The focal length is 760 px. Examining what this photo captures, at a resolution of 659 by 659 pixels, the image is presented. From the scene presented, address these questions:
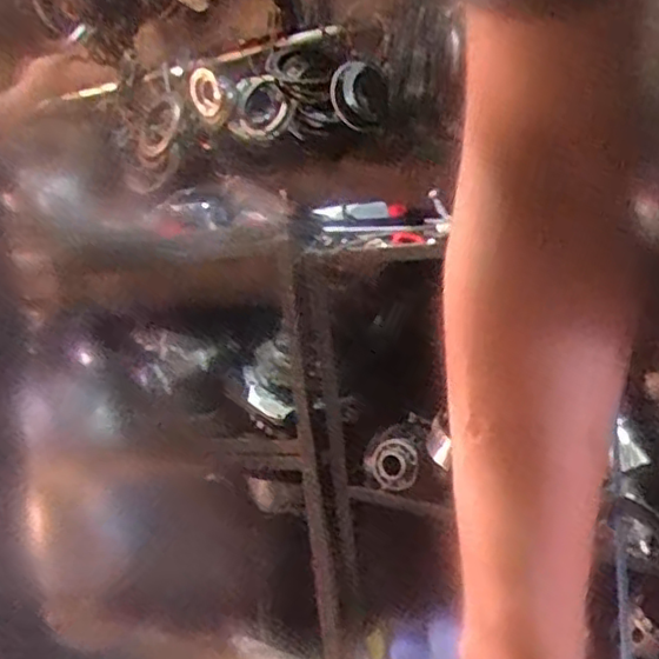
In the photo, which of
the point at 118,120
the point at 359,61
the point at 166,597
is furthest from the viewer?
the point at 118,120

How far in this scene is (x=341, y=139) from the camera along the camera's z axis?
1831 millimetres

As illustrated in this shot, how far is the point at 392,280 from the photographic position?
159.7 cm

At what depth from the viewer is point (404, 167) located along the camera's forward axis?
1888 mm

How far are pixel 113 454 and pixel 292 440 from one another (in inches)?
14.18

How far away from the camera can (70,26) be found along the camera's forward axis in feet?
7.216

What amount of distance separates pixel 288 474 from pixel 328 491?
0.884 feet

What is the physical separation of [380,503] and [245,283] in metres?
0.683

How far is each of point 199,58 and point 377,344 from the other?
3.371 ft

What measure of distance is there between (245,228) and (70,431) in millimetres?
704

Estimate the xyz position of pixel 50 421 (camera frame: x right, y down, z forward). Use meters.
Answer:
(-0.621, 0.205, 1.700)

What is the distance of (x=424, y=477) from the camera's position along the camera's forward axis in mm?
1400

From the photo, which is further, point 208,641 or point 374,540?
point 208,641

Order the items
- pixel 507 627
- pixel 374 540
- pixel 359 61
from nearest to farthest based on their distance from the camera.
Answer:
1. pixel 507 627
2. pixel 374 540
3. pixel 359 61

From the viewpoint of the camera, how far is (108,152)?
2311mm

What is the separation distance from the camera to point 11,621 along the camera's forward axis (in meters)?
1.436

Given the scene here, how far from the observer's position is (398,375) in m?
1.592

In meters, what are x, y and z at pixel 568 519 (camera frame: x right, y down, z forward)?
(0.108, 0.085, 0.343)

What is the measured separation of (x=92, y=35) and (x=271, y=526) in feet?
4.997

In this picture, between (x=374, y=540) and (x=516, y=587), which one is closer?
(x=516, y=587)

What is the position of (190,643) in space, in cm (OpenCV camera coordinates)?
(-30.7, 69.1, 168.8)

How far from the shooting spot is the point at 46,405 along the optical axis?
169.2 cm

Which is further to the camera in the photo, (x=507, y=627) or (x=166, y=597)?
(x=166, y=597)
